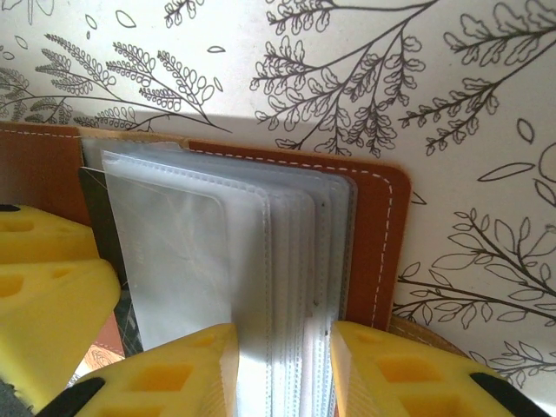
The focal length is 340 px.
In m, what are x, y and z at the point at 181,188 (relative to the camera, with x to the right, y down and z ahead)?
(-0.025, -0.005, 0.087)

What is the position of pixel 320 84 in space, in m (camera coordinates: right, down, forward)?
(0.009, -0.027, 0.075)

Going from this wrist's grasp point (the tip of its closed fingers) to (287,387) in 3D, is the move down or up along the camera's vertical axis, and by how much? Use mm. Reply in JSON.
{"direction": "down", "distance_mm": 18}

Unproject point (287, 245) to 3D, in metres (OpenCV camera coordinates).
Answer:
(0.002, 0.009, 0.082)

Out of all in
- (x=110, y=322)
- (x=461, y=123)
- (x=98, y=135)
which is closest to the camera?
(x=461, y=123)

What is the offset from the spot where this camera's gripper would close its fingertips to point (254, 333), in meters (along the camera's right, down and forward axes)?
(-0.008, -0.001, 0.001)

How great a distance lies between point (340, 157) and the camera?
79mm

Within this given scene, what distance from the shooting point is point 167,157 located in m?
0.09

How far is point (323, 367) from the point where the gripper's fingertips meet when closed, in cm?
1.7

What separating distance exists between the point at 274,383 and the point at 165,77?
94mm

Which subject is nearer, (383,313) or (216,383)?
(216,383)

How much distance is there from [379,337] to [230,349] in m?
0.04

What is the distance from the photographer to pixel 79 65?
10.3 cm

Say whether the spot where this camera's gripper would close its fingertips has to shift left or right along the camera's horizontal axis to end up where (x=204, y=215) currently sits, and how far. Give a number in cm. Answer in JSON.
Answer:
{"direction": "left", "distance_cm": 2.0}

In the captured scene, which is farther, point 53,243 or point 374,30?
point 53,243

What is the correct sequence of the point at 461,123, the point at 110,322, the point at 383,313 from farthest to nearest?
the point at 110,322 → the point at 383,313 → the point at 461,123

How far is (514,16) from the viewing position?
57mm

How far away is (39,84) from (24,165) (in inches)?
1.27

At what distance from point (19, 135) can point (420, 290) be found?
14.3 cm

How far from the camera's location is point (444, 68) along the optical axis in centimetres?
6.4

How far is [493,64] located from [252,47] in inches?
1.96

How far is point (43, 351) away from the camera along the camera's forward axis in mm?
87

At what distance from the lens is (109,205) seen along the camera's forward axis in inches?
4.09

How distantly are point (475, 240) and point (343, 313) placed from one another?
0.125 ft

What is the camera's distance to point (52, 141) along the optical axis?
11.5 centimetres

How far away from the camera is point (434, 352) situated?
71mm

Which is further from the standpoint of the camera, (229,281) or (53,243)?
(53,243)
